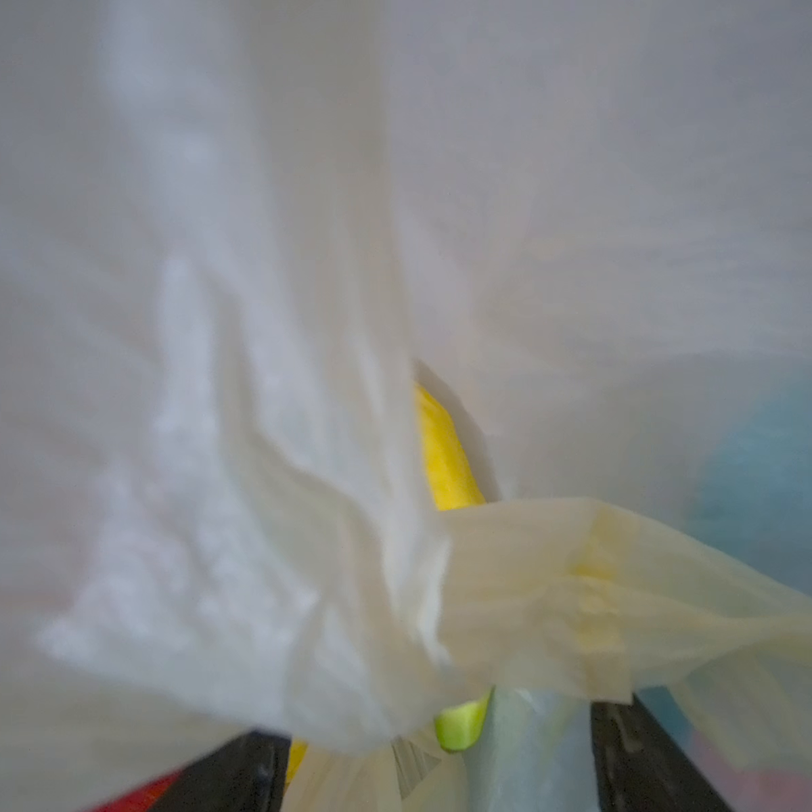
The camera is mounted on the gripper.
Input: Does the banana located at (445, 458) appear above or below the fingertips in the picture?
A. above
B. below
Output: A. above
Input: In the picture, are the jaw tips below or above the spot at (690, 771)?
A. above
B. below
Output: A. above
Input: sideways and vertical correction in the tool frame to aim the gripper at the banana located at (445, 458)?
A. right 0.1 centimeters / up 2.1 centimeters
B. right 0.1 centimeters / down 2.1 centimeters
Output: B. right 0.1 centimeters / down 2.1 centimeters
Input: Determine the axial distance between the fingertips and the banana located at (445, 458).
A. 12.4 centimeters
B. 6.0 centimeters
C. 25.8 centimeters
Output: A. 12.4 centimeters
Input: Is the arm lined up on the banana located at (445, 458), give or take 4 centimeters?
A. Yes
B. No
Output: A. Yes
